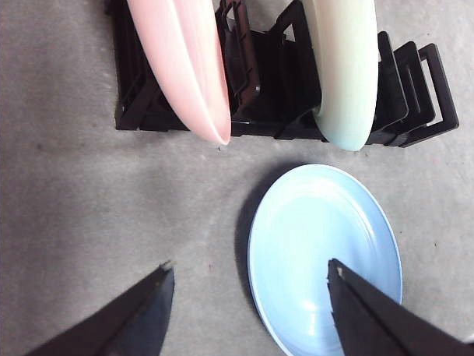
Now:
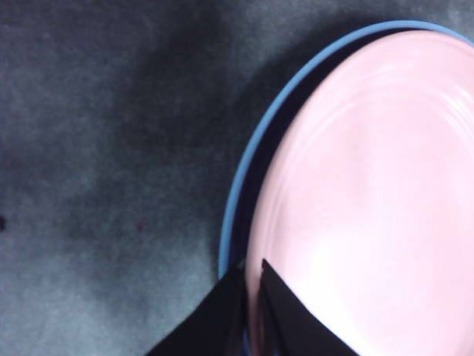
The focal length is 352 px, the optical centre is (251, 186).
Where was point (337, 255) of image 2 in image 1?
[298, 274]
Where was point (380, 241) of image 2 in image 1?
[318, 266]
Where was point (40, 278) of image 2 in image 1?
[175, 291]
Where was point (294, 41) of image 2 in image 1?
[261, 179]
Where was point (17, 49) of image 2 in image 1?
[162, 198]
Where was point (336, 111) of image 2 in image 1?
[285, 206]
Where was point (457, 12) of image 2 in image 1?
[332, 153]
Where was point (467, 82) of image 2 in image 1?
[341, 186]
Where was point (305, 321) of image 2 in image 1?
on the gripper
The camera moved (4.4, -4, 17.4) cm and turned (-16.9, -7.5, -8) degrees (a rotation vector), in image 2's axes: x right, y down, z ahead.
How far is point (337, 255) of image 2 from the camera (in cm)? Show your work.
In image 1: (298, 274)
Lens distortion: small
With the camera's turn undone = (298, 274) rotated by (16.9, 7.5, 8) degrees = (338, 178)
Shift in y = 178 - 255 = -77 px
Pixels from centre = 178 - 186 = -8 px
Depth = (focal length * move down - pixels from centre * move ahead) / shift = (352 * (-4) - (-8) * 17.4) / (-77) = (-1408 - (-139.2)) / (-77) = -1268.8 / (-77) = 16.5 cm
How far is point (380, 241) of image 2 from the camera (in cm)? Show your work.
In image 1: (318, 266)
Lens distortion: small
With the camera's turn undone = (318, 266) rotated by (16.9, 7.5, 8) degrees = (360, 174)
Shift in y = 174 - 241 = -67 px
Pixels from centre = 174 - 186 = -12 px
Depth = (focal length * move down - pixels from centre * move ahead) / shift = (352 * (-4) - (-12) * 17.4) / (-67) = (-1408 - (-208.8)) / (-67) = -1199.2 / (-67) = 17.9 cm
